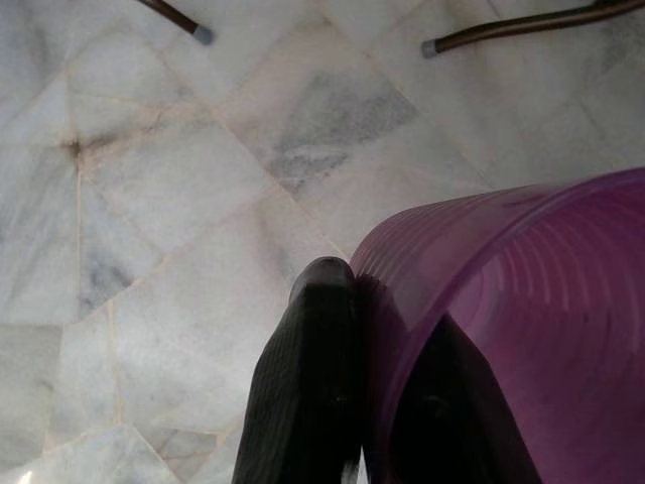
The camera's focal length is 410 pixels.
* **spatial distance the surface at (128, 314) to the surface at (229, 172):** 30.6 centimeters.
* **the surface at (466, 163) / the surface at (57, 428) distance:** 85.1 centimeters.
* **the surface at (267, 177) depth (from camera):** 70.2 centimeters.
